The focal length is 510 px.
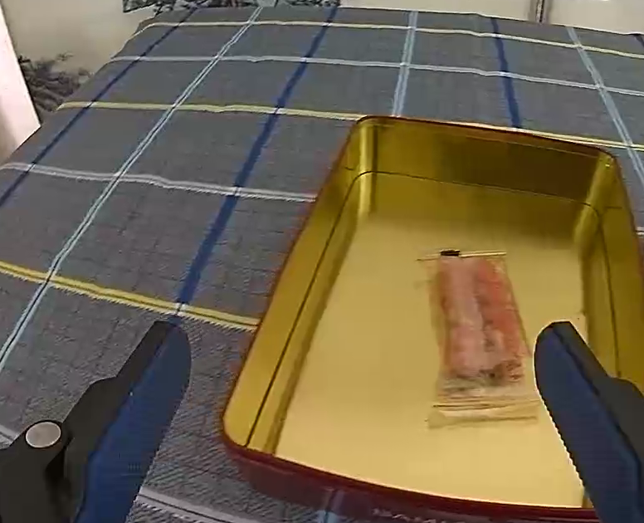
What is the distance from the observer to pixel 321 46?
1.727 feet

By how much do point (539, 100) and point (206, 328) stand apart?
0.35 meters

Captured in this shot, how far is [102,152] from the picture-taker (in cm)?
40.8

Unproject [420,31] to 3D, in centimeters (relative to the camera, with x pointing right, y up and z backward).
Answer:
(11.4, 26.8, -54.8)

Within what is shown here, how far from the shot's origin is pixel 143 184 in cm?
37.3

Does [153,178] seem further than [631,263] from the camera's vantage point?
Yes

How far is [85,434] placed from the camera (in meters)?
0.08

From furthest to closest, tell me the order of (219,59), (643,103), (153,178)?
(219,59) > (643,103) > (153,178)

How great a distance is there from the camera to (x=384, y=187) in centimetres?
35.3

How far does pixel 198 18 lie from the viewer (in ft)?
2.04

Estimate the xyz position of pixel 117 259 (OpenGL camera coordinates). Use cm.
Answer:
(-13.5, -0.2, -31.9)

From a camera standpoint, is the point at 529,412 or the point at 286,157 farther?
the point at 286,157

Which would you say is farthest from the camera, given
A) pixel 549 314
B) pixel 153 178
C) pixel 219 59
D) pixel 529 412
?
pixel 219 59

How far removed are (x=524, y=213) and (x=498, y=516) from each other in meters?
0.22

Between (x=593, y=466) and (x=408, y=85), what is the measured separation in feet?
1.40

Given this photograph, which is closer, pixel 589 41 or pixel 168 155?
pixel 168 155

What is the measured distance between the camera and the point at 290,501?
0.692ft

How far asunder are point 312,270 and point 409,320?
0.199ft

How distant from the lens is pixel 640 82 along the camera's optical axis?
45.0cm

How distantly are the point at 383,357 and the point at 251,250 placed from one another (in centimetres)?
11.1

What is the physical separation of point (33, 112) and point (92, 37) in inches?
10.22

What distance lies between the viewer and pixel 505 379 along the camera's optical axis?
233 mm

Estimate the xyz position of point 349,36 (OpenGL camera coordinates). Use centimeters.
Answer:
(2.9, 25.5, -54.4)
